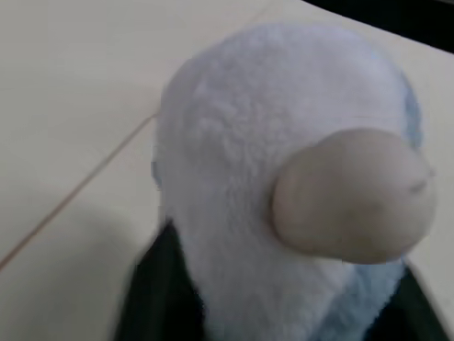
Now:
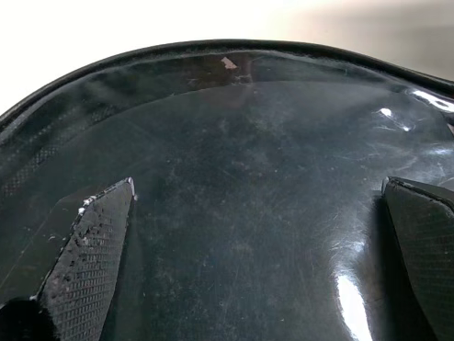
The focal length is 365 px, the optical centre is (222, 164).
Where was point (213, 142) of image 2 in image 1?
out of view
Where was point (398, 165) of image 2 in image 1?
out of view
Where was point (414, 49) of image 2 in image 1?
out of view
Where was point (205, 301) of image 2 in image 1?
out of view
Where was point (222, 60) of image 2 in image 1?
out of view
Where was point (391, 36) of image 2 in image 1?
out of view
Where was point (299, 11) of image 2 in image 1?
out of view
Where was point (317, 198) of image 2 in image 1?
out of view
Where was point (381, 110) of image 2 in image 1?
out of view
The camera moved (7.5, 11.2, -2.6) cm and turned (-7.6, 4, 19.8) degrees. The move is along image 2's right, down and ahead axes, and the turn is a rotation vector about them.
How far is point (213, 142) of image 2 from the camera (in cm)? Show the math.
In image 1: out of view, so can't triangulate
Depth: about 12.1 cm
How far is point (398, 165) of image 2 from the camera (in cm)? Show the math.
In image 1: out of view, so can't triangulate
Depth: about 11.0 cm
